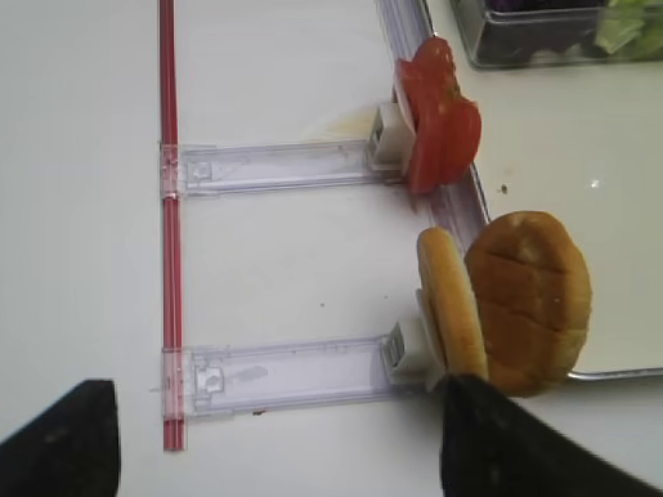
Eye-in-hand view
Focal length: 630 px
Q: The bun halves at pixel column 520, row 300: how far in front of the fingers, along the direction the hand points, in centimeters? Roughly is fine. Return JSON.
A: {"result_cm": 16}
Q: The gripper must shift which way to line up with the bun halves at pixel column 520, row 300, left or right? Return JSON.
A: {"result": "right"}
